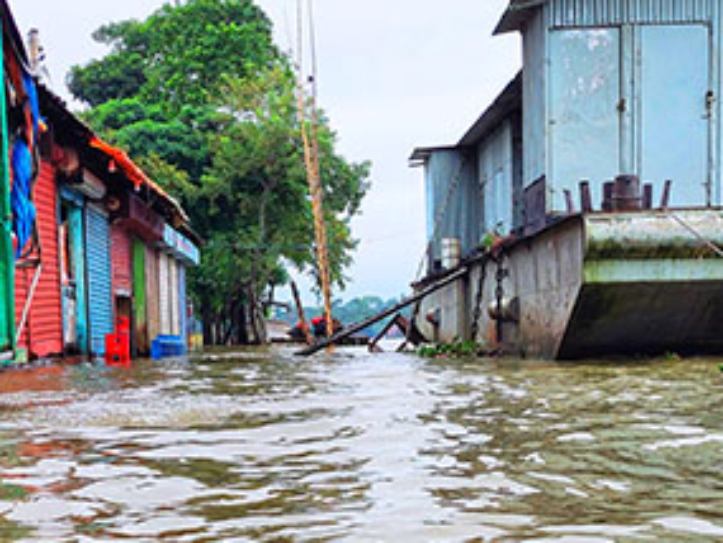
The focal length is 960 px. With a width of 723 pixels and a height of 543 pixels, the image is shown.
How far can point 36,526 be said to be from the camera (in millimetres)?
2540

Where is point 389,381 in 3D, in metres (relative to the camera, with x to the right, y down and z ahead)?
(0.25, 0.97, 8.24)

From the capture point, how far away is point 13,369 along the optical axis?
1072 centimetres

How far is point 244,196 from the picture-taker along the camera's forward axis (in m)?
24.7

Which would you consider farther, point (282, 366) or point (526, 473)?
point (282, 366)

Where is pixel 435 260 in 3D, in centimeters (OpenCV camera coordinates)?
(160, -21, 2055)

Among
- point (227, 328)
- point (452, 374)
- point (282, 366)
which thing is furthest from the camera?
point (227, 328)

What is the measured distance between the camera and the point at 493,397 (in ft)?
20.3

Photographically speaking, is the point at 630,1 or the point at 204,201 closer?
the point at 630,1

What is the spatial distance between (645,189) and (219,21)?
78.2 ft

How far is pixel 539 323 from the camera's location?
10.9 m

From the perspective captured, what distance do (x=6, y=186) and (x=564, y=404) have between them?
12.2 feet

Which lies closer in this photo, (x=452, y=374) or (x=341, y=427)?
(x=341, y=427)

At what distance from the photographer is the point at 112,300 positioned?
1661 cm

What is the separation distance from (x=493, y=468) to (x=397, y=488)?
0.50 m

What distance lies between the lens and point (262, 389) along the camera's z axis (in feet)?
25.2

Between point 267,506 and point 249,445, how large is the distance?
4.69ft

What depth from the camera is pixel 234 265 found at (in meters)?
25.7

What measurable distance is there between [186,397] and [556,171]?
23.4 feet

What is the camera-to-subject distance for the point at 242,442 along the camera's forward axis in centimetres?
428

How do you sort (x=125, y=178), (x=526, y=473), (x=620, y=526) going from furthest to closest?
1. (x=125, y=178)
2. (x=526, y=473)
3. (x=620, y=526)

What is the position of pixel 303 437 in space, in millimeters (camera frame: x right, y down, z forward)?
(-267, 775, 4395)

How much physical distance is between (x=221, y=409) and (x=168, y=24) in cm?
2749
